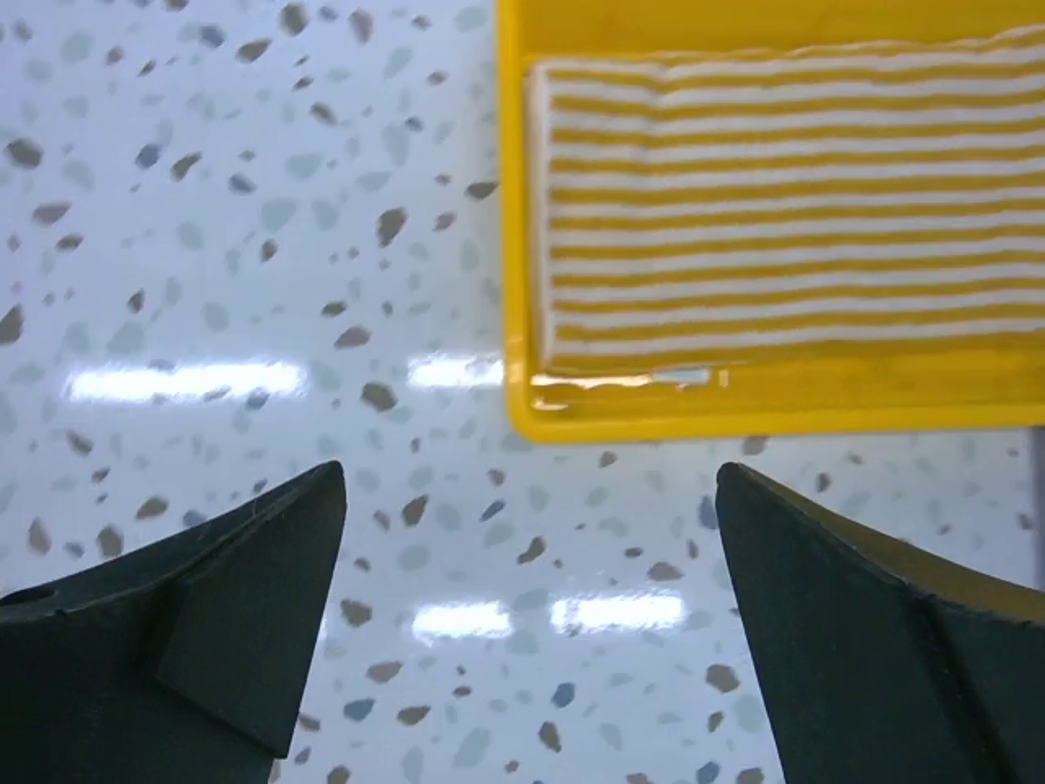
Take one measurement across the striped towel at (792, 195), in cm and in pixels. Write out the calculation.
True size ≈ 18.0 cm
Opposite edges: (783, 53), (803, 357)
Apparent size = √((803 - 783)² + (357 - 53)²) = 305 px
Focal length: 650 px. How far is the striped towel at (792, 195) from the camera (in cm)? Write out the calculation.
Depth = focal length · true size / apparent size = 650 · 18.0 / 305 = 38.4 cm
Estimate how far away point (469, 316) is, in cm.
38.5
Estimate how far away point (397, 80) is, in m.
0.386
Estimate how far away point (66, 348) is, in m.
0.372
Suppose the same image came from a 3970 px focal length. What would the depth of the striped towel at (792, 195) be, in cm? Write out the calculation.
Depth = focal length · true size / apparent size = 3970 · 18.0 / 305 = 234.3 cm
